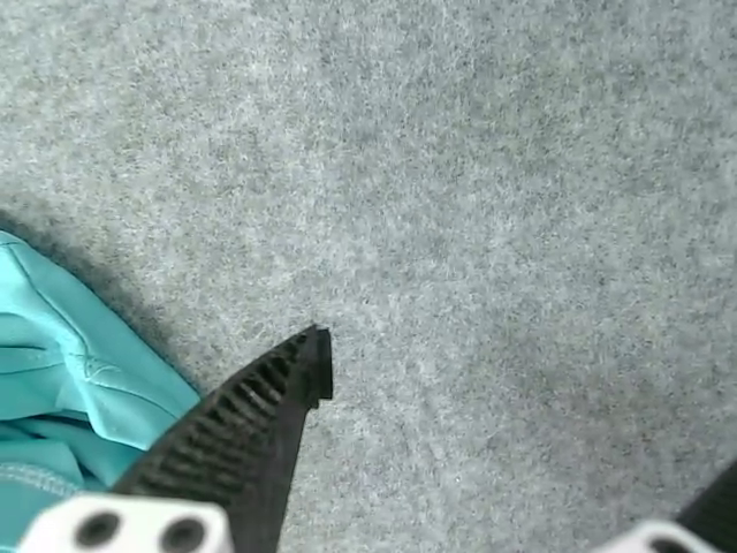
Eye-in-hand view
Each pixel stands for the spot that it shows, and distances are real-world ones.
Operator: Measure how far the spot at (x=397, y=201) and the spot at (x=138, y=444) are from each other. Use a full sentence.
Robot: Between the spot at (x=397, y=201) and the spot at (x=138, y=444), the distance is 125 mm.
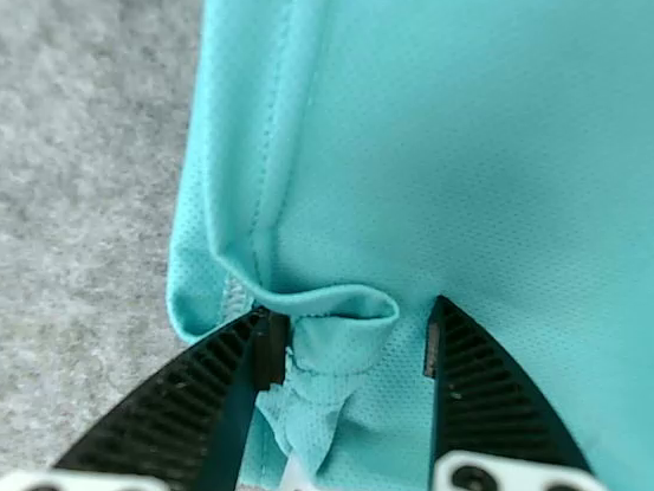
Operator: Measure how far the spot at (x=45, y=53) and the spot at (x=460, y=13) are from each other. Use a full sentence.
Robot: Between the spot at (x=45, y=53) and the spot at (x=460, y=13), the distance is 69 mm.
